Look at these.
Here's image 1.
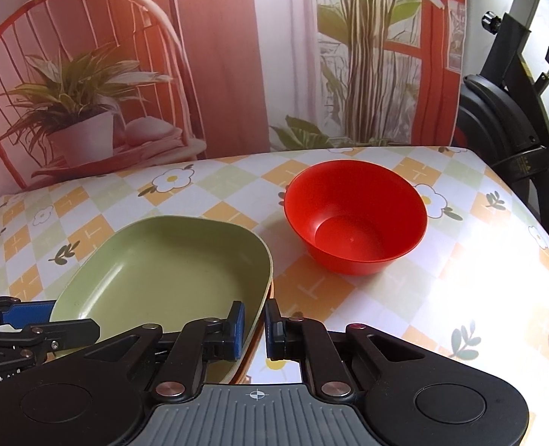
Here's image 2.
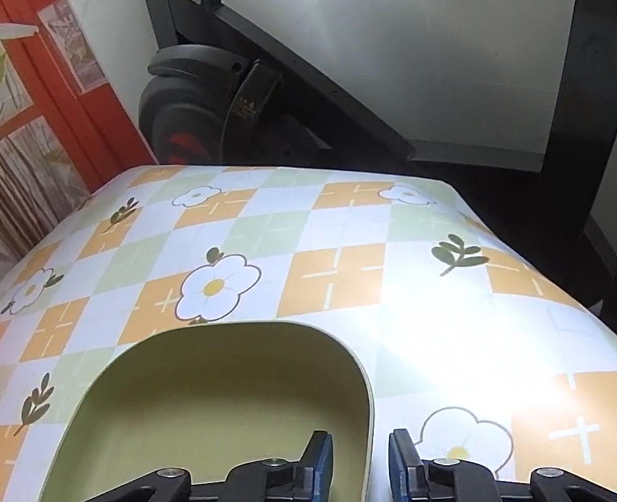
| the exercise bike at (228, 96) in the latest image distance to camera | 634 mm |
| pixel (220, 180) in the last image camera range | 429 mm |
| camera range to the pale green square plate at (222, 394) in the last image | 197 mm |
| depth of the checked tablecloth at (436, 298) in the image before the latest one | 208 mm |
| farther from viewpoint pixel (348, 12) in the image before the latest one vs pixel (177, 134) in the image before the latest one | pixel (177, 134) in the image before the latest one |
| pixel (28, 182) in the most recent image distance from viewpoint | 581 mm |
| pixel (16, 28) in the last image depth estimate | 505 mm |
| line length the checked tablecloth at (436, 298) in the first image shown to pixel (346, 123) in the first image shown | 372 mm |
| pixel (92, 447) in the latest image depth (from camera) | 176 mm |
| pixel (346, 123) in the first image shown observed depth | 487 mm |
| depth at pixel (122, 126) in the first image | 420 mm |
